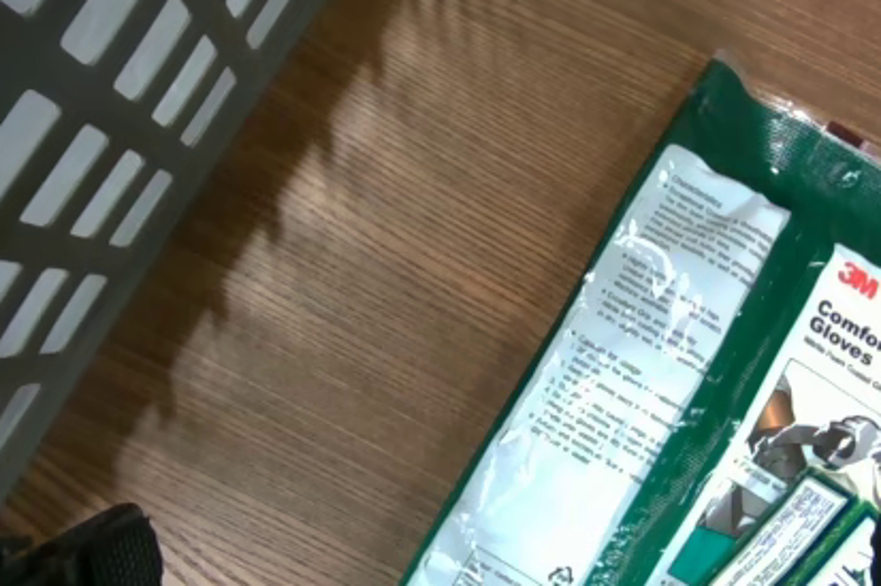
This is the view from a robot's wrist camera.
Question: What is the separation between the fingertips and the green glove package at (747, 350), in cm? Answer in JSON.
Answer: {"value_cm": 16.5}

